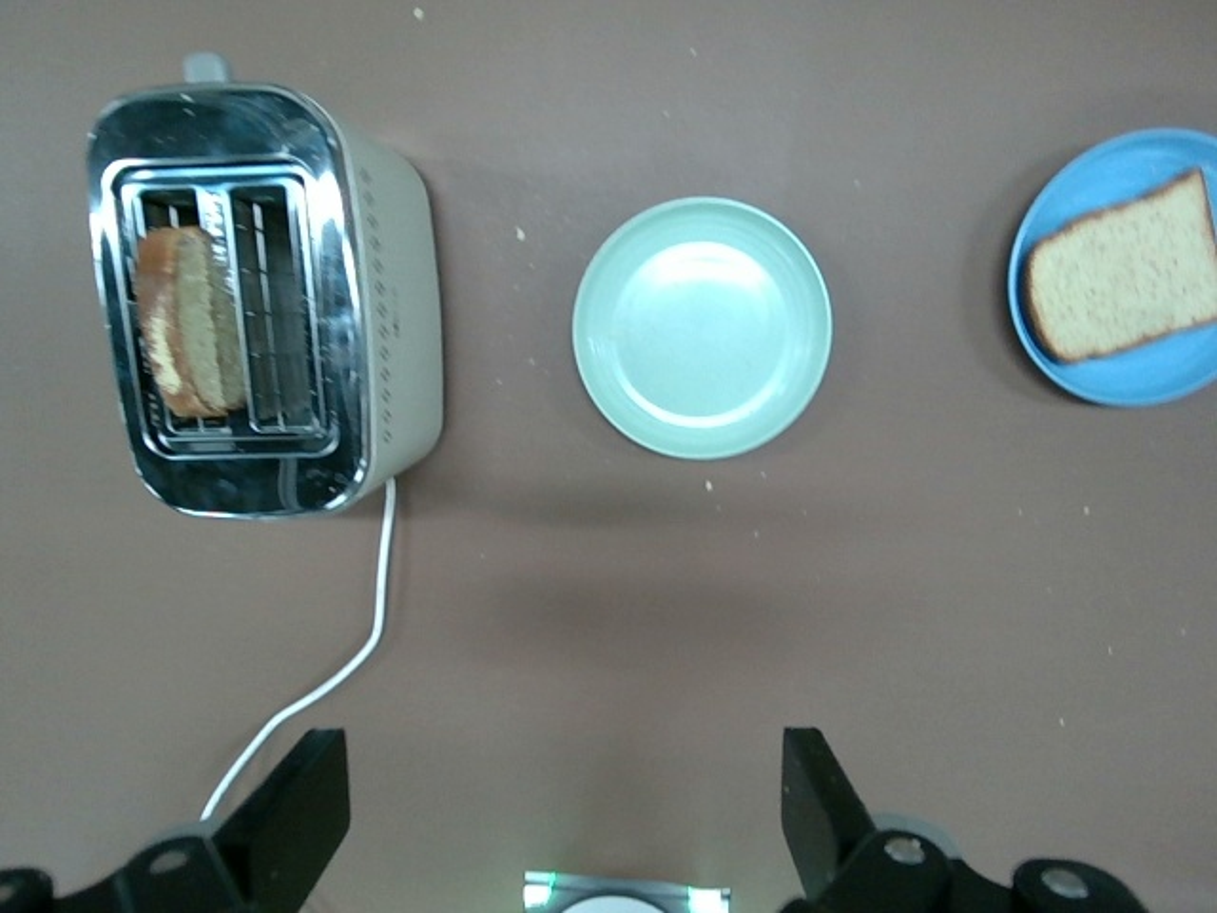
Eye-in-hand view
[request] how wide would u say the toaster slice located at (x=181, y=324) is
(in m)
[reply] Approximately 0.052 m.
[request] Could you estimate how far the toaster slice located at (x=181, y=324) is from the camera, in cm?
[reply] Approximately 38.7 cm.
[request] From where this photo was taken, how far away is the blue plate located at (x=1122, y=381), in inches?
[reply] Approximately 22.5 in.
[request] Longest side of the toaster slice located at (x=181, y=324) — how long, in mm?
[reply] Approximately 101 mm.
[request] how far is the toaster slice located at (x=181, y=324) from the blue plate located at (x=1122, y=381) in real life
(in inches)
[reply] Approximately 25.7 in.
